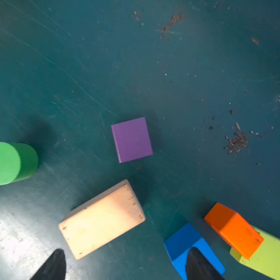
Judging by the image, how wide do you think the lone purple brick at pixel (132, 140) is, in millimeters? approx. 28 mm
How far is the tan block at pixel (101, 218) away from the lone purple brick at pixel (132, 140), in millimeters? approx. 61 mm
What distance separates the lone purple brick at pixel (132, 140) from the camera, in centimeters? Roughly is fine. approx. 15 cm
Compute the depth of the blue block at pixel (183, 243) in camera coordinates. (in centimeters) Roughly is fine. approx. 15 cm
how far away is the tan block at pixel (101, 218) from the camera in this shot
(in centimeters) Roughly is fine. approx. 14 cm
